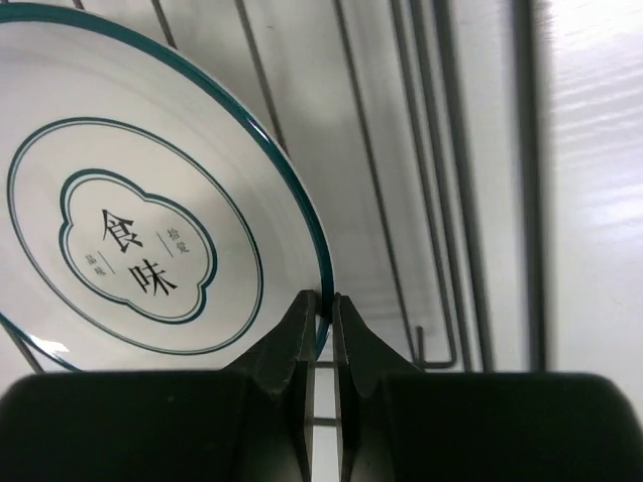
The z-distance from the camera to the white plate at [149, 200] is 0.15 meters.
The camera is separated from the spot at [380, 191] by 0.16 meters.
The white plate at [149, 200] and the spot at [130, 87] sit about 0.04 meters from each other.
